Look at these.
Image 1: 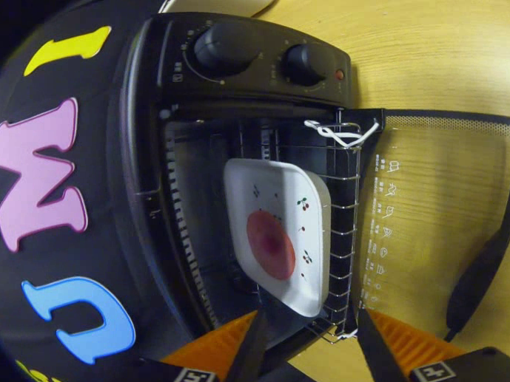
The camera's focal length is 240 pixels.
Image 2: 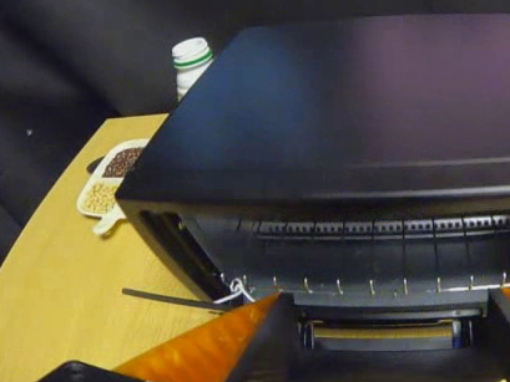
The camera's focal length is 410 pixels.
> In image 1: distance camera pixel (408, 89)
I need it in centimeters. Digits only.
16.7
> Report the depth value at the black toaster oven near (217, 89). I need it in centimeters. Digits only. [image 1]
12.9
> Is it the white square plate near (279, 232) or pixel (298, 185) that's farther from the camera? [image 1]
white square plate near (279, 232)
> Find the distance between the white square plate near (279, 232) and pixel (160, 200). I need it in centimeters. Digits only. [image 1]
13.6
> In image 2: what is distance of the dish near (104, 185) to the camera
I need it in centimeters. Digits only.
52.2
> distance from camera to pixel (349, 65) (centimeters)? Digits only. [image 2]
24.4
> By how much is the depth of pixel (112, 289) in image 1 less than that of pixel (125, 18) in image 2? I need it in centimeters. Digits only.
11.0
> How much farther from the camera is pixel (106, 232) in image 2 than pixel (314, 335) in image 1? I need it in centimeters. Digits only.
25.2
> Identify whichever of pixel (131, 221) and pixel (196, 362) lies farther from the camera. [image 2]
pixel (131, 221)
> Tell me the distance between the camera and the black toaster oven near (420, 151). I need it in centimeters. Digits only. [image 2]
17.0
